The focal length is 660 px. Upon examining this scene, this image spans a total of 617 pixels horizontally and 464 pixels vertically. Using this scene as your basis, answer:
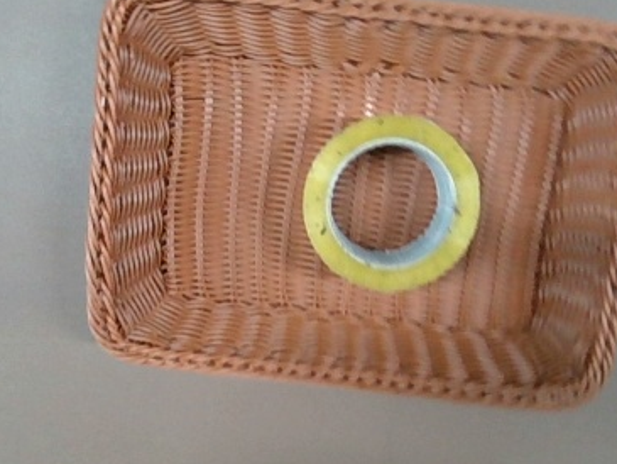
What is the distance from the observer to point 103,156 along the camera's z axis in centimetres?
40.8

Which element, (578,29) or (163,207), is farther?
(163,207)

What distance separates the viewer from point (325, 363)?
0.436 metres

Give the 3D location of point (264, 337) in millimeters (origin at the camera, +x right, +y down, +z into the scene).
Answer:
(-31, 74, 452)

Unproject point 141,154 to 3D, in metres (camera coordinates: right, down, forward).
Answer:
(-0.112, -0.051, 0.440)

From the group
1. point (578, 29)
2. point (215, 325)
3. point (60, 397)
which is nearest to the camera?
point (578, 29)

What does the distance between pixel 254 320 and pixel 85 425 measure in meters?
0.159

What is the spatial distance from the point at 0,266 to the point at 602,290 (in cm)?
42.1

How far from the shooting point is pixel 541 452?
1.634 ft

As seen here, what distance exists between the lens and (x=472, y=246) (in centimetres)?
47.4

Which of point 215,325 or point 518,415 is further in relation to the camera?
point 518,415

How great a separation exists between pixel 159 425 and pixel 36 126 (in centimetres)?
23.8

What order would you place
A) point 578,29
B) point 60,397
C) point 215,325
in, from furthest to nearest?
1. point 60,397
2. point 215,325
3. point 578,29

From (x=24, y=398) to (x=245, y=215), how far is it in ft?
0.725

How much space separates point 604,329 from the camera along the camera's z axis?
1.386ft

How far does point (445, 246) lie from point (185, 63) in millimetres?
217

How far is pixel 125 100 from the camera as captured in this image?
0.419m

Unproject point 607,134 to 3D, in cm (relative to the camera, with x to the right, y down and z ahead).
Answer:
(19.4, -6.3, 43.2)

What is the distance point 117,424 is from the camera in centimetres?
49.1

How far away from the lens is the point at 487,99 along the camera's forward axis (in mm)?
464

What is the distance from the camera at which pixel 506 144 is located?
0.467m

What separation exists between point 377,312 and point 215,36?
0.733ft

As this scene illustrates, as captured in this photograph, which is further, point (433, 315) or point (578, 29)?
point (433, 315)
